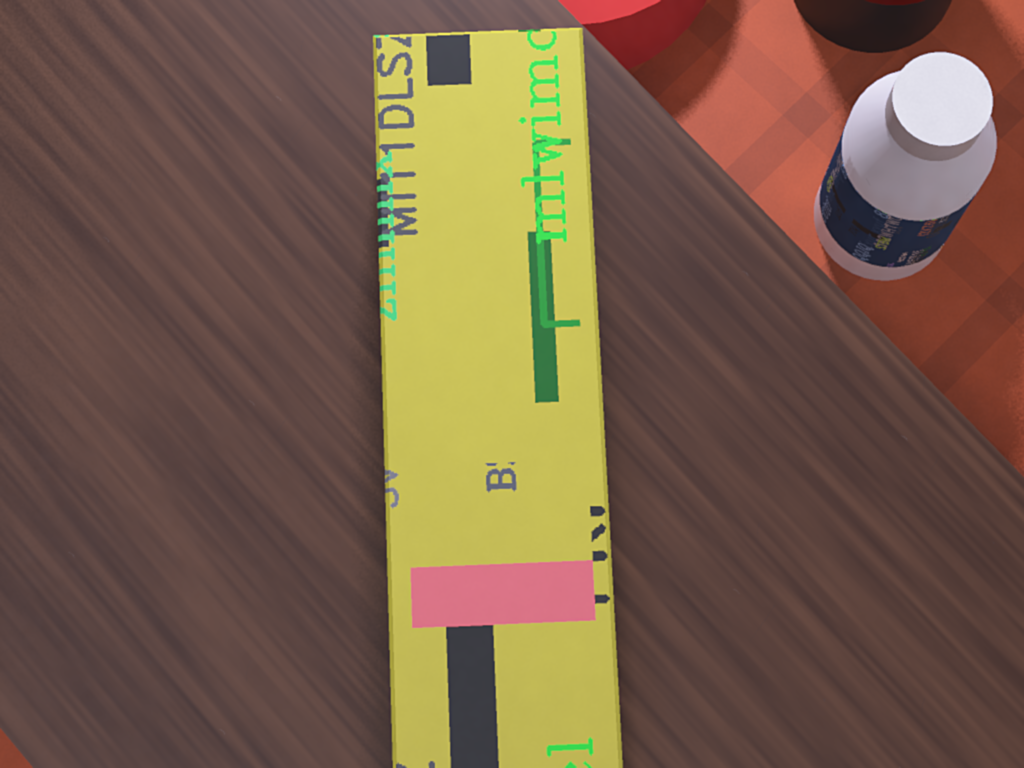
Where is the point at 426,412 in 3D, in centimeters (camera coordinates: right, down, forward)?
(-1.7, 0.6, 41.3)

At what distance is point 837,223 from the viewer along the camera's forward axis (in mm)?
697

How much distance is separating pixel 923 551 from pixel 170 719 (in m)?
0.163

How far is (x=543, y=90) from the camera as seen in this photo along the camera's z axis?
430mm

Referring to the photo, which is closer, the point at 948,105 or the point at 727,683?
the point at 727,683

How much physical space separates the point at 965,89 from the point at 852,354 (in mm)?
197

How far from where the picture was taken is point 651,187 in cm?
46.6

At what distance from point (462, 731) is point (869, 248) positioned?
1.122 ft

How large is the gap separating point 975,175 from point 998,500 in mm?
222

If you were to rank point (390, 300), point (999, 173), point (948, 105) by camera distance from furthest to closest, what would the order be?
point (999, 173), point (948, 105), point (390, 300)

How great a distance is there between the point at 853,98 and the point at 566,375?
356mm

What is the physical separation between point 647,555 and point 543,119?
95 mm

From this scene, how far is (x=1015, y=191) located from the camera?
73.0 centimetres

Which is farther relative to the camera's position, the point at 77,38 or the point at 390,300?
the point at 77,38

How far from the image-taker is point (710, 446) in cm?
45.1

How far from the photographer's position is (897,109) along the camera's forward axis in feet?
2.045

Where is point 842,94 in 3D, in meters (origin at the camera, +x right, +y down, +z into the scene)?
(0.117, -0.103, 0.739)

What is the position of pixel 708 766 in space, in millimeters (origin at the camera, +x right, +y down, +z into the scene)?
(41, 80, 434)

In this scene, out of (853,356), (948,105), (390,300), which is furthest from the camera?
(948,105)

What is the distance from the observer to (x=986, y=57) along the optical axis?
2.435 feet

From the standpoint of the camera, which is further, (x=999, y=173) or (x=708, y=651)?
(x=999, y=173)

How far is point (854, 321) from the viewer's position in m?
0.458

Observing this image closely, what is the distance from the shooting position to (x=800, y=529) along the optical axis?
1.465ft
